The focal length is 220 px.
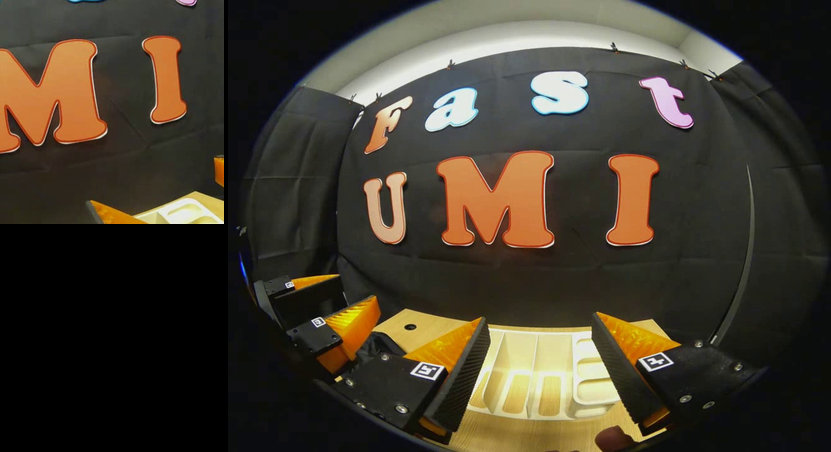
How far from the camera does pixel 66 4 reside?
0.589 m

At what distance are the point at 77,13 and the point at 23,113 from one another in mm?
375

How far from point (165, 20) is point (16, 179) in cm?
76.5

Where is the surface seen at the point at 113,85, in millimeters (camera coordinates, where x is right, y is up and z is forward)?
(7, 89, 643)

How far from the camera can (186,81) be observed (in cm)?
74.6

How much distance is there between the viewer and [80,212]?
0.651 metres

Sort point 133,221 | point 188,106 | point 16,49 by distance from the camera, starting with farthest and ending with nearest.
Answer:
1. point 188,106
2. point 16,49
3. point 133,221

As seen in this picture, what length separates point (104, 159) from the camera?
65.4 centimetres

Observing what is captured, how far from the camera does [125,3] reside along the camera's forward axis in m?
0.648

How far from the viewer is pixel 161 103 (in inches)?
27.84

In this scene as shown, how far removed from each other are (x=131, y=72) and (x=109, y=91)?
102 mm

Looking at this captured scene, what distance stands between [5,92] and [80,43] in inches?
10.41

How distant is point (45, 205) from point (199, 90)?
27.06 inches

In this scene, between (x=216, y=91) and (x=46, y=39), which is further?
(x=216, y=91)

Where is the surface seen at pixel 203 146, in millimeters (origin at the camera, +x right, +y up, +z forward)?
(374, -149, 809)

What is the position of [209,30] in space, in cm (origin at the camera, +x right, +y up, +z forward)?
(45.4, 36.7, 82.2)

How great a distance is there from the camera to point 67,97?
58.6 cm

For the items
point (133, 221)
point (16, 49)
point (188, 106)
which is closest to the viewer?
point (133, 221)

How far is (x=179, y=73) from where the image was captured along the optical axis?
2.406 ft

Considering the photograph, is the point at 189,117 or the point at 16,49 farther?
the point at 189,117

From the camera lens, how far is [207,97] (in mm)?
796

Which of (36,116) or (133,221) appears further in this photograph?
(36,116)

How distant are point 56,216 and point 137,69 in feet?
1.916
